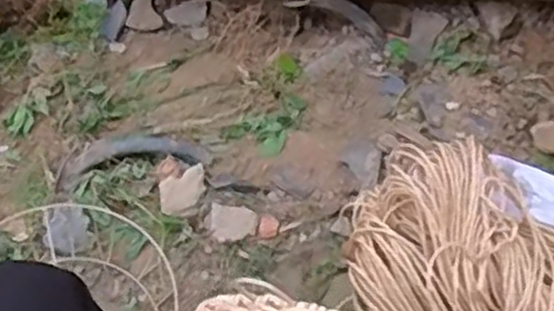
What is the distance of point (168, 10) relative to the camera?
1.383 meters

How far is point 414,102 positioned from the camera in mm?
1255

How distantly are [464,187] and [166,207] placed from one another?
0.438m

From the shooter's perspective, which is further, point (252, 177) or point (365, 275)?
point (252, 177)

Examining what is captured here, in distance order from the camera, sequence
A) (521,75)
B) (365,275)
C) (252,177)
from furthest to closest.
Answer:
1. (521,75)
2. (252,177)
3. (365,275)

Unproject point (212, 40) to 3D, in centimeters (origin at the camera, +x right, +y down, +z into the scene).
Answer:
(-12.2, -21.5, 133.5)

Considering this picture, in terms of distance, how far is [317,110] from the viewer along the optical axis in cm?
124.2

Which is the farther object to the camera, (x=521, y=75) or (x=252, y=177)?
(x=521, y=75)

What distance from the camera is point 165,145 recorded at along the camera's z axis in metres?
1.154

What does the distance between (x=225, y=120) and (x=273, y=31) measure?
201 millimetres

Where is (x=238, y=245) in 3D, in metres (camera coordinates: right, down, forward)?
(-0.057, 0.130, 1.041)

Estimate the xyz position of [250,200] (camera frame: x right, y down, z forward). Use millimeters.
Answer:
(-41, 69, 1087)

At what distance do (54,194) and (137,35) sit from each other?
395 millimetres

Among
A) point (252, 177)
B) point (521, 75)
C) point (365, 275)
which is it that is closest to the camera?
point (365, 275)

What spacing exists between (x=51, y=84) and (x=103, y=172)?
10.55 inches

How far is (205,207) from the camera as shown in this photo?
107.3 centimetres

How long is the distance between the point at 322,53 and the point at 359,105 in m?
0.131

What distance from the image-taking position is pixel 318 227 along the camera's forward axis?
1078 millimetres

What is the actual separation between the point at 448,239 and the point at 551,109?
456 mm

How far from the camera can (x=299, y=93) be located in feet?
4.127

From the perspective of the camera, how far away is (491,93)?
1221mm

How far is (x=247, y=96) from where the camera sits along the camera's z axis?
1251mm
